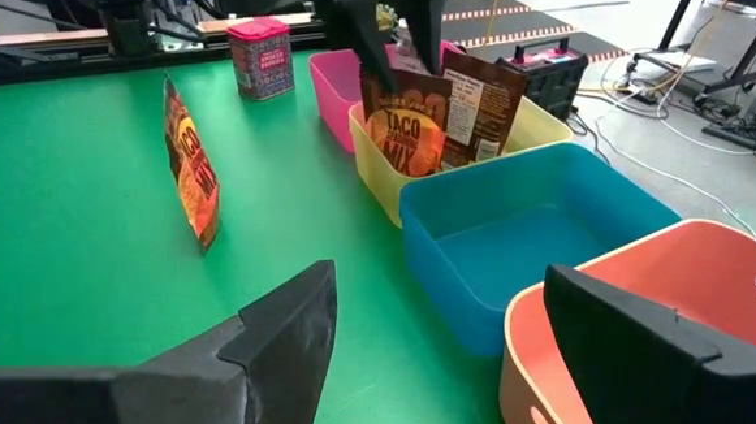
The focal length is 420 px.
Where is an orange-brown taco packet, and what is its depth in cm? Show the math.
Pixel: (406, 115)
Opposite edges: (364, 117), (444, 128)
Size in the image = √((444 - 364)² + (128 - 117)²) = 81 px
Actual size ≈ 7.0 cm
Distance = focal length × actual size / size in the image = 420 × 7.0 / 81 = 36.3 cm
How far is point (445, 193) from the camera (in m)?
0.340
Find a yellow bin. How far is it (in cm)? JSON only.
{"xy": [539, 130], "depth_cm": 42.6}
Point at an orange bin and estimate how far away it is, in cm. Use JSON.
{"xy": [692, 267], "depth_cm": 30.0}
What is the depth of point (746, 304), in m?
0.286
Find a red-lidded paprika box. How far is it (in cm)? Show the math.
Pixel: (259, 37)
Opposite edges: (234, 63), (290, 52)
Size in the image = √((290 - 234)² + (63 - 52)²) = 57 px
Actual size ≈ 6.7 cm
Distance = focal length × actual size / size in the image = 420 × 6.7 / 57 = 49.4 cm
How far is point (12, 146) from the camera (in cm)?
41.8
